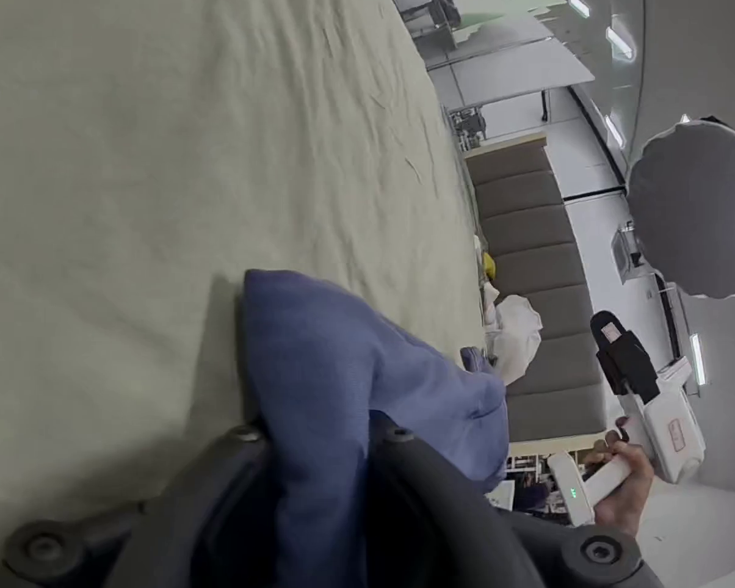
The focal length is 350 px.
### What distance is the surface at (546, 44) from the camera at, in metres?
Roughly 2.55 metres

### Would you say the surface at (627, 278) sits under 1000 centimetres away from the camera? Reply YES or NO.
YES

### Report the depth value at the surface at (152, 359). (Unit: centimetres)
Roughly 7 centimetres

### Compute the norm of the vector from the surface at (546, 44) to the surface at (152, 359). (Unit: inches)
Roughly 155 inches

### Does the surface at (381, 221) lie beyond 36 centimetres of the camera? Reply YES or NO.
NO

